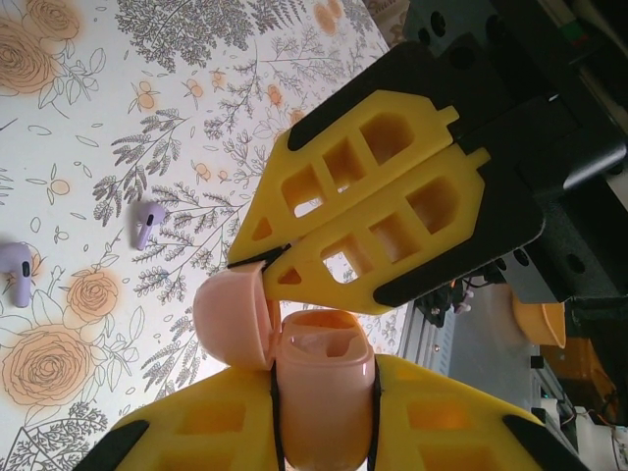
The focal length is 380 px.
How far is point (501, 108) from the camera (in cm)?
8.2
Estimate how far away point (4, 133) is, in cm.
20.4
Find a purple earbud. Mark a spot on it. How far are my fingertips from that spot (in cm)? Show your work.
Where the fingertips would meet: at (324, 376), depth ≈ 9.4 cm
Purple earbud: at (16, 259), depth ≈ 18.7 cm
Forward = object depth − fingertip depth = 18.7 − 9.4 = 9.3 cm
Right of the fingertips ≈ -15.1 cm
Down from the fingertips ≈ -2.3 cm
Distance = √(forward² + right² + down²) = √(9.3² + (-15.1)² + (-2.3)²) = 17.9 cm
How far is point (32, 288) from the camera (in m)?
0.20
